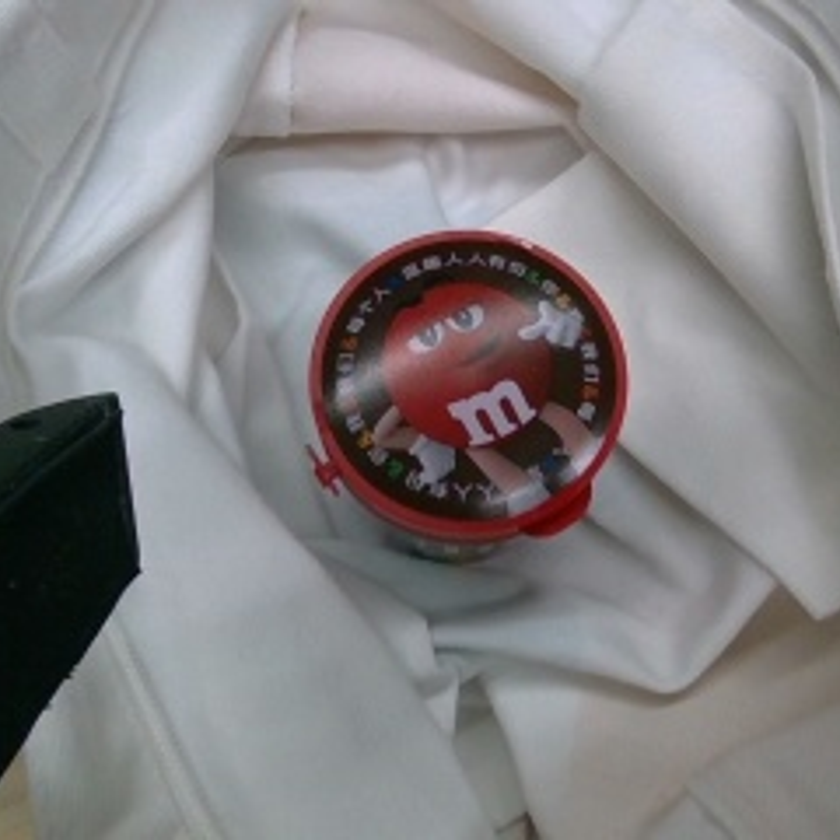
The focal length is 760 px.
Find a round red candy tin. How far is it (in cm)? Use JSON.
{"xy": [467, 369], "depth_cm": 15.0}
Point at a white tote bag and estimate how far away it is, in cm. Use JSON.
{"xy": [656, 677], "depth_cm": 18.9}
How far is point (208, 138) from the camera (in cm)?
20.1
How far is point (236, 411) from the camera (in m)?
0.207
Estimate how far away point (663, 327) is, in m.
0.234
